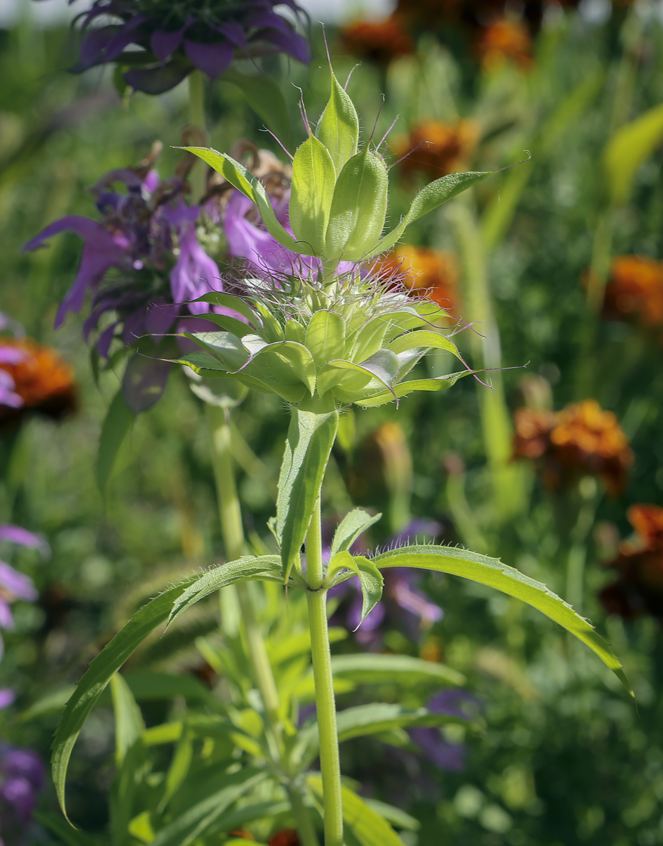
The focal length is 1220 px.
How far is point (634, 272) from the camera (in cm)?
49.6
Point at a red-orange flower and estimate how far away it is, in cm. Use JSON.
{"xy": [574, 444], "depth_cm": 39.9}
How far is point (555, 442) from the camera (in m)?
0.401
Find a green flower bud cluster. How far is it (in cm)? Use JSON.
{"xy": [337, 190], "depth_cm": 19.9}
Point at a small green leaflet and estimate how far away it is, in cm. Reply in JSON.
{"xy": [508, 586], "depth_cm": 20.9}
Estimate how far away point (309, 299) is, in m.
0.216
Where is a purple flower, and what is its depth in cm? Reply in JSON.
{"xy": [137, 272], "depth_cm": 27.0}
